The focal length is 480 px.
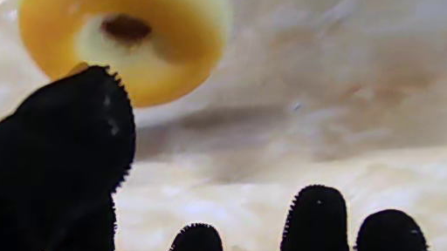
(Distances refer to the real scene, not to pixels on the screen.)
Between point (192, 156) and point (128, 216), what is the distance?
0.194 ft

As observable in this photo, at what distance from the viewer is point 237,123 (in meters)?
0.164

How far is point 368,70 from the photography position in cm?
14.5

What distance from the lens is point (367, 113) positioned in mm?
161

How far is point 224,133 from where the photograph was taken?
16.7 centimetres

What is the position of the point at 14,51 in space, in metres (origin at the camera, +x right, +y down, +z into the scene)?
(-0.060, -0.021, 0.134)

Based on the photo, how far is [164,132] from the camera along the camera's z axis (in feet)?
0.546

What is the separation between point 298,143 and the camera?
6.80 inches

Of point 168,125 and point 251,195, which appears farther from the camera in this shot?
point 251,195

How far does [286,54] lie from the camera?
139mm

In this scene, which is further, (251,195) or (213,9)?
(251,195)

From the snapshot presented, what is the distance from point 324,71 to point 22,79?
3.53 inches

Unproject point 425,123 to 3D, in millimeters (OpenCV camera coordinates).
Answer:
(64, 1, 166)

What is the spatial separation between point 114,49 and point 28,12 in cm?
2.3

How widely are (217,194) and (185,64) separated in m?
0.086

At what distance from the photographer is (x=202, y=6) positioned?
118 millimetres

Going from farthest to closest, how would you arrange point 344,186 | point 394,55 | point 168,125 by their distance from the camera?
point 344,186 → point 168,125 → point 394,55
